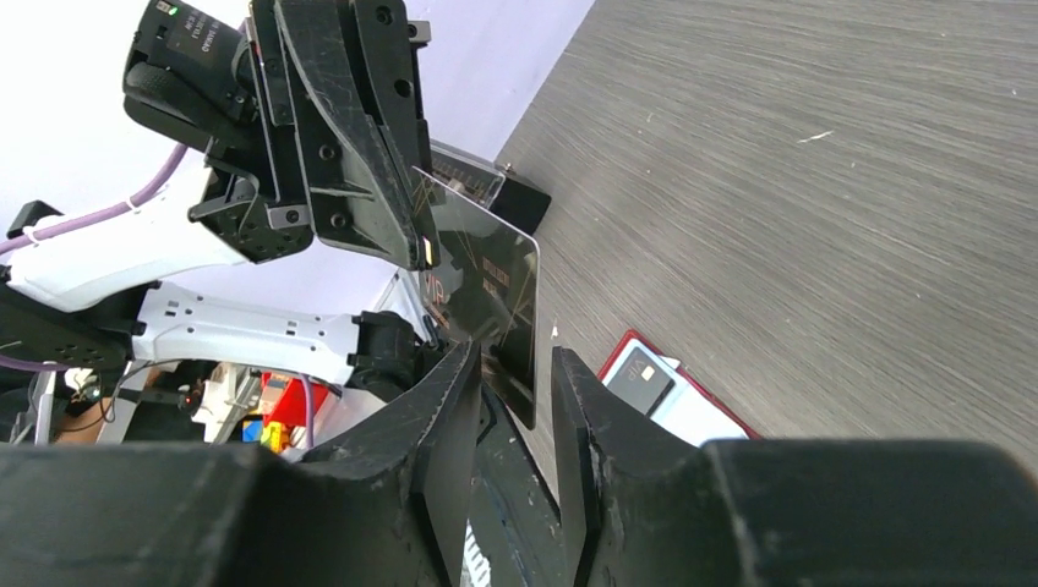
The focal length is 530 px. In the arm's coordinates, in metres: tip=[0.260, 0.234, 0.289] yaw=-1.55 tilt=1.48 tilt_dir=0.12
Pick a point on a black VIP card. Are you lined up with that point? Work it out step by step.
Black VIP card: at (639, 384)
Going straight down, the gripper lands at: (858, 491)
Offset right in the picture ≈ -0.136 m
Offset up in the picture ≈ 0.104 m
Picture right, in the arm's axes = (cos(yaw), sin(yaw)) = (cos(-1.55), sin(-1.55)) = (0.021, -1.000)
Picture up, in the arm's axes = (-sin(yaw), cos(yaw)) = (1.000, 0.021)
Move = offset right × picture right + offset up × picture up = -0.136 × (0.021, -1.000) + 0.104 × (1.000, 0.021) = (0.101, 0.138) m
New position = tip + move = (0.260, 0.234) + (0.101, 0.138) = (0.361, 0.372) m
Distance to move = √(0.101² + 0.138²) = 0.171 m
Lined up (within 0.02 m)? 0.171 ≥ 0.02, so no
